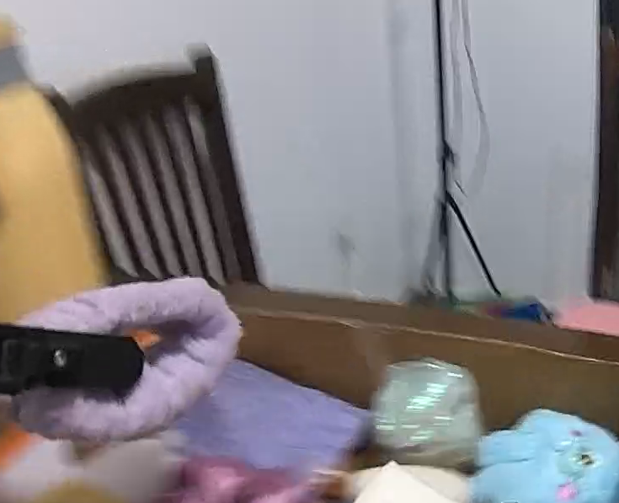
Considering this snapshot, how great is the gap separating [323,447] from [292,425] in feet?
0.082

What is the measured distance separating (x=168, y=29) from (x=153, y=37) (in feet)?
0.125

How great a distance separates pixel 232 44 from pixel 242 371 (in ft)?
3.174

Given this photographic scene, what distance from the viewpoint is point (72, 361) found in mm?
195

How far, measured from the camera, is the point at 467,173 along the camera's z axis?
1819mm

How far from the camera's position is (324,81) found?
5.091ft

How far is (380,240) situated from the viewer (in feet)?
6.234

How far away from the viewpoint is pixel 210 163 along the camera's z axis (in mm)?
1147

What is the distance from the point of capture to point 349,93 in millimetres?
1659

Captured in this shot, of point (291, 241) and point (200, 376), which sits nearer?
point (200, 376)

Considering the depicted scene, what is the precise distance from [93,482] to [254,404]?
116 millimetres

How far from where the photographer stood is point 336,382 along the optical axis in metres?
0.407

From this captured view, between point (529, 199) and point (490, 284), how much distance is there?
0.284m

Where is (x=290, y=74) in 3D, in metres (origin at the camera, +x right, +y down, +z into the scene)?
(-0.053, -0.411, 1.419)

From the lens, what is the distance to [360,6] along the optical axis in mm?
1648

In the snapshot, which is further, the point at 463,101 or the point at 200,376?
the point at 463,101

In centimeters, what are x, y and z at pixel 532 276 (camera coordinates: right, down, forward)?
(68.2, 6.7, 184.5)

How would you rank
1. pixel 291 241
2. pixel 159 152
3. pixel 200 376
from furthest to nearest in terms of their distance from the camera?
pixel 291 241 > pixel 159 152 > pixel 200 376

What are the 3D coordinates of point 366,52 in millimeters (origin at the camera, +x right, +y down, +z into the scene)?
(143, -568, 1717)

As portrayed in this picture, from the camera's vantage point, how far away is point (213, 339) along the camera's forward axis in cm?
28.1

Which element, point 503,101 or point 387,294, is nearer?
point 503,101

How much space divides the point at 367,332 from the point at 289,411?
0.070m

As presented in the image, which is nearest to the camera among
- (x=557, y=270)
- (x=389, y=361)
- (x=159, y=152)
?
(x=389, y=361)
